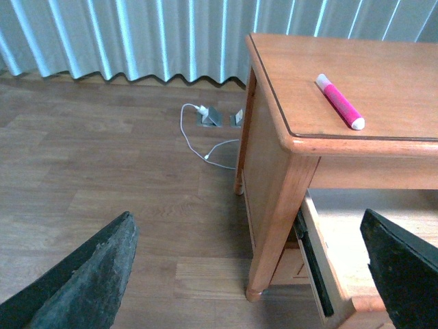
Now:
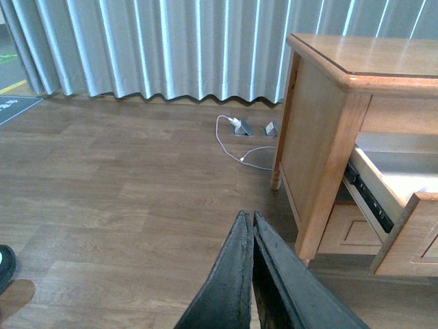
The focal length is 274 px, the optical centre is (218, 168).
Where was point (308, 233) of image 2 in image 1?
[260, 271]
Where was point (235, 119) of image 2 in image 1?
[202, 107]
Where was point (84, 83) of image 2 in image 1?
[33, 62]
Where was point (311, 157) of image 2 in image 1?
[263, 193]
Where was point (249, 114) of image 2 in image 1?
[219, 98]
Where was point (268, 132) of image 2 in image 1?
[238, 121]
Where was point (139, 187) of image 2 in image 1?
[93, 195]
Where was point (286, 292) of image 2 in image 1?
on the gripper
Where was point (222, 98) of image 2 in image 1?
[190, 79]
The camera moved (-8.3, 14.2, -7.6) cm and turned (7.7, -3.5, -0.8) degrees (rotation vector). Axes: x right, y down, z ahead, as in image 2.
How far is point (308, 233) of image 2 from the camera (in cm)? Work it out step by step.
Match in image 1: (260, 271)
Lens distortion: small
Without the rotation = (260, 271) rotated by (-7.7, 3.5, 0.8) degrees = (279, 318)
Parallax in y = 318 - 233 = 85 px
Pixels from centre = 318 - 168 = 150 px
Depth = (focal length · move down - pixels from centre · move ahead) / parallax = (274 · 14.2 - 150 · (-7.6)) / 85 = (3890.8 - (-1140)) / 85 = 5030.8 / 85 = 59.2 cm
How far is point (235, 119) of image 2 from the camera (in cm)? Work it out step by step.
Match in image 1: (202, 107)
Lens distortion: small
Without the rotation = (202, 107) rotated by (-7.7, 3.5, 0.8) degrees = (220, 145)
Parallax in y = 145 - 119 = 26 px
Pixels from centre = 145 - 168 = -23 px
Depth = (focal length · move down - pixels from centre · move ahead) / parallax = (274 · 14.2 - (-23) · (-7.6)) / 26 = (3890.8 - 174.8) / 26 = 3716 / 26 = 142.9 cm
